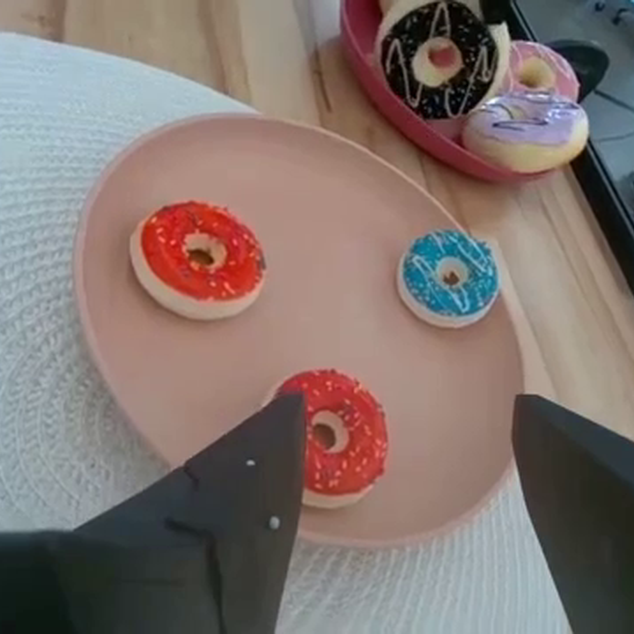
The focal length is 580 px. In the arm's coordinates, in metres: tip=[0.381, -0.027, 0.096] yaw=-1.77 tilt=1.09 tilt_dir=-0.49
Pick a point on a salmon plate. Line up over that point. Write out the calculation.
Salmon plate: pixel (124, 212)
Spot straight below the gripper: (237, 556)
Error right in the image ~ -0.065 m
Error up in the image ~ 0.105 m
Image right, in the arm's axes = (cos(yaw), sin(yaw)) = (cos(-1.77), sin(-1.77)) = (-0.198, -0.980)
Image up, in the arm's axes = (-sin(yaw), cos(yaw)) = (0.980, -0.198)
Move = error right * image right + error up * image up = -0.065 * (-0.198, -0.980) + 0.105 * (0.980, -0.198) = (0.116, 0.043) m
Goal = tip + move = (0.381, -0.027) + (0.116, 0.043) = (0.497, 0.016) m
Distance to move = sqrt(0.116**2 + 0.043**2) = 0.124 m
Lined up already (within 0.02 m)? 0.124 >= 0.02, so no
